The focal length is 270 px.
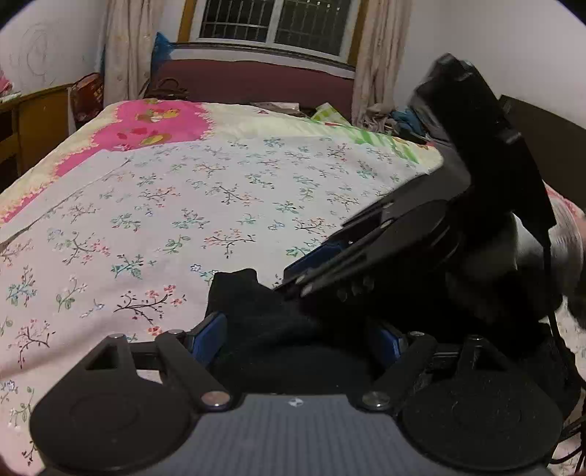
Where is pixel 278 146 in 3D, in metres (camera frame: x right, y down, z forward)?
(-0.036, -0.231, 0.558)

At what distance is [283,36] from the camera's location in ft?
5.711

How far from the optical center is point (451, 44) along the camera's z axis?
4.780 ft

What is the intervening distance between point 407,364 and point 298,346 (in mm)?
71

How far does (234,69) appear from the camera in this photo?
1.645 meters

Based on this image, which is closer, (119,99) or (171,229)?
(171,229)

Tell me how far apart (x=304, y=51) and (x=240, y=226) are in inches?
87.69

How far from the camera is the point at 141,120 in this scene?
627 mm

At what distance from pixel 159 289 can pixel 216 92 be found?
1.950m

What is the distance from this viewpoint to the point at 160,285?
0.208 m

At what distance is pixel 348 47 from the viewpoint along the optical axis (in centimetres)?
185.1

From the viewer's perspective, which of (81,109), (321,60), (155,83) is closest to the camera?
(81,109)

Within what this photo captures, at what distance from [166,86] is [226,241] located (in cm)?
193.5

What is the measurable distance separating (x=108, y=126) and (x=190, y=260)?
2.040 feet

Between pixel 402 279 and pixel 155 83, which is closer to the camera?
pixel 402 279

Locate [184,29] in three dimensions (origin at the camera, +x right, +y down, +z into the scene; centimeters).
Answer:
(-85.8, -174.1, 146.1)

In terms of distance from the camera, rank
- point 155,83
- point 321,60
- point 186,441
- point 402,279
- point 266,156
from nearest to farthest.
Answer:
point 186,441 → point 402,279 → point 266,156 → point 155,83 → point 321,60

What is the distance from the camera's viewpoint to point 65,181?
1.027 feet

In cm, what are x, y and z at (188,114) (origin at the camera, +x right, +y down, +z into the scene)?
(-30.0, -39.3, 66.0)

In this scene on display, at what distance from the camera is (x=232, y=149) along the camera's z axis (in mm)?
499

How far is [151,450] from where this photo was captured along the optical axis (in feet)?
0.121

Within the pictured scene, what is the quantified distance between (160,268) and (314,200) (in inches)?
9.62

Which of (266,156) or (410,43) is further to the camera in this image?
(410,43)
